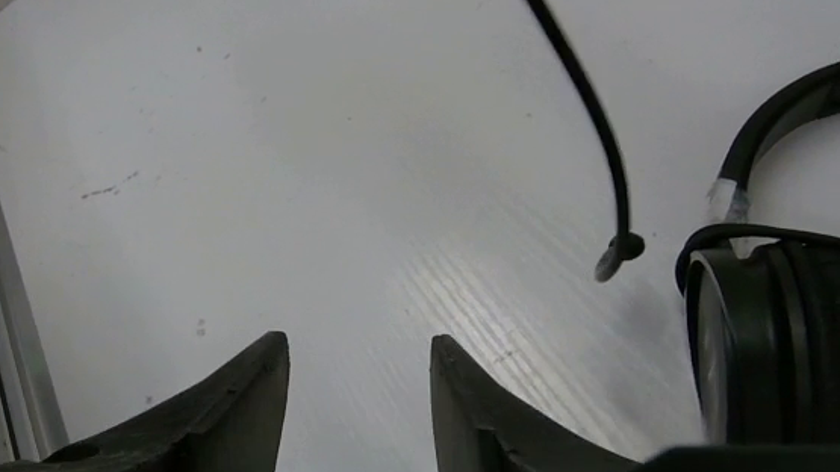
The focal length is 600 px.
Tell me if the tool tip is pointed at the headphones near (768, 313) with no more than 5 centimetres of miss.
[A] Yes
[B] No
Answer:
B
